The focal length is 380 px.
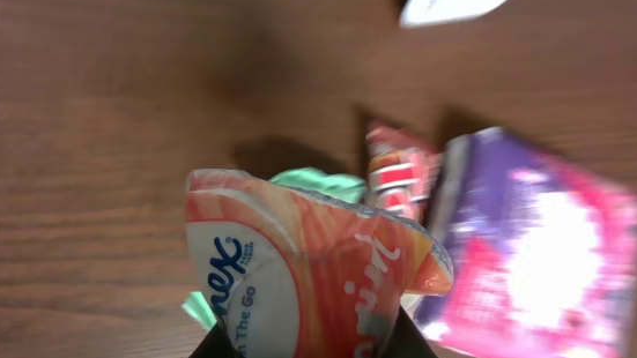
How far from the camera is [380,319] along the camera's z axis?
0.07 m

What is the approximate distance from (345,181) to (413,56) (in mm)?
114

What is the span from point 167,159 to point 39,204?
78 millimetres

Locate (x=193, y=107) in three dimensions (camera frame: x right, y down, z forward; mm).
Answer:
(-83, -47, 247)

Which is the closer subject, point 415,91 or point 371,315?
point 371,315

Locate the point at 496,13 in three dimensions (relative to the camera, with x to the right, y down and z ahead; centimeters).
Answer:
(14.5, -13.5, 30.6)

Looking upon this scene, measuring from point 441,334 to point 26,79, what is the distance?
0.29 metres

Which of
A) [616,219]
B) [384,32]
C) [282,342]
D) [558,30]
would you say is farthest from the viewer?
[558,30]

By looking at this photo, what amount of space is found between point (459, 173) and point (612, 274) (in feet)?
0.37

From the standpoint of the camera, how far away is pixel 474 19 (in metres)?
0.30

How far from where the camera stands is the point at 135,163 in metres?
0.23

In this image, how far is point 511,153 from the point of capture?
23.3 cm

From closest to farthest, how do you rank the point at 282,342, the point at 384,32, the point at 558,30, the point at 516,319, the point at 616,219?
the point at 282,342, the point at 516,319, the point at 616,219, the point at 384,32, the point at 558,30

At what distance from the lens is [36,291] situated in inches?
8.48

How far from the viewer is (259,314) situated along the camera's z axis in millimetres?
67

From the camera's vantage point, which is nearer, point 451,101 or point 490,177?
point 490,177

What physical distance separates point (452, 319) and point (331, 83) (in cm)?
17.1

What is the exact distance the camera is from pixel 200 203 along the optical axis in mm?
76

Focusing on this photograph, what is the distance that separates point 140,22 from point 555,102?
32.1 cm

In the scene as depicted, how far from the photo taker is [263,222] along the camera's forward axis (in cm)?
7.2

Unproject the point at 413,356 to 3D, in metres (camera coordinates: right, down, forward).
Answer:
(0.015, 0.029, 0.061)

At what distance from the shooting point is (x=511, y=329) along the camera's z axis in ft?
0.70

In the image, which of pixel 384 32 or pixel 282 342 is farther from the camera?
pixel 384 32
